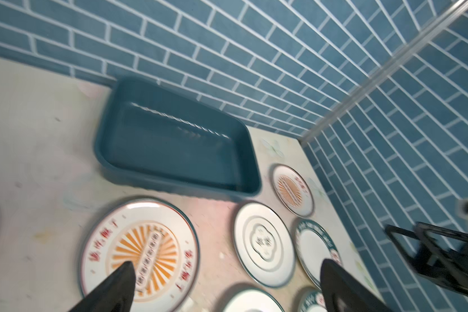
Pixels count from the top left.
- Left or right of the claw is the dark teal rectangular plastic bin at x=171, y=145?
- left
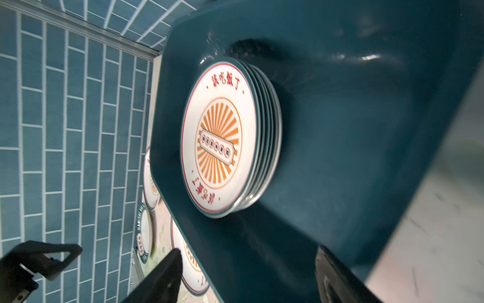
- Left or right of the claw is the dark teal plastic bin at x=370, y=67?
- right
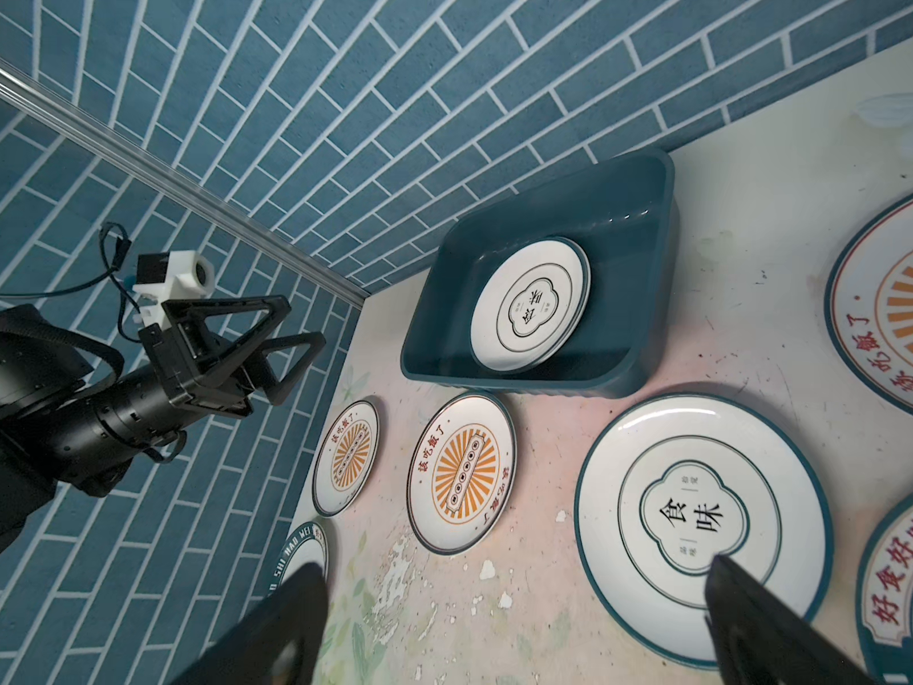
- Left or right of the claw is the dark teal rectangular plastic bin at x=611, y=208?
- right
